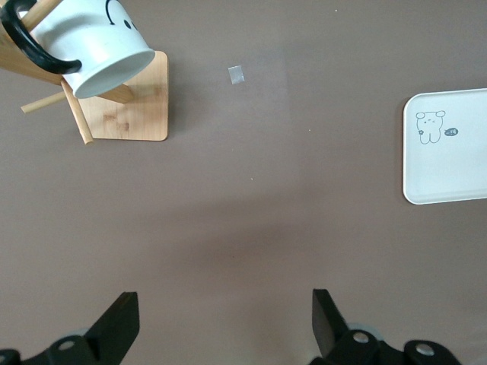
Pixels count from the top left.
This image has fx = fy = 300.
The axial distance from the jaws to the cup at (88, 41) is 112 millimetres.
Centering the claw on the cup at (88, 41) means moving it 130 millimetres left and 182 millimetres up.
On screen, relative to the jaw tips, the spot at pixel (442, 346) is lower.
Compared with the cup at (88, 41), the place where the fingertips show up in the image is lower.
